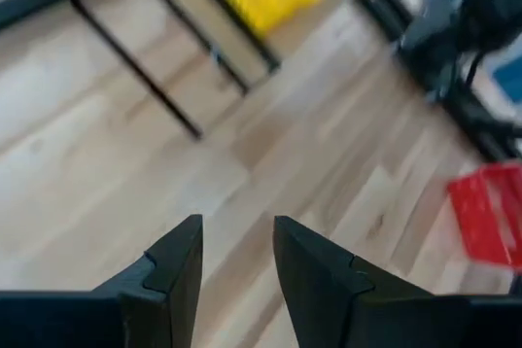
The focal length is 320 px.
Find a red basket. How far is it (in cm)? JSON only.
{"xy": [486, 191], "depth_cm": 45.7}
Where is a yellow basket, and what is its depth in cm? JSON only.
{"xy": [272, 16], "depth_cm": 21.1}
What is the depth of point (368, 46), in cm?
51.7
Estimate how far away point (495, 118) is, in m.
0.525
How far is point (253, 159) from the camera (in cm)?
38.5
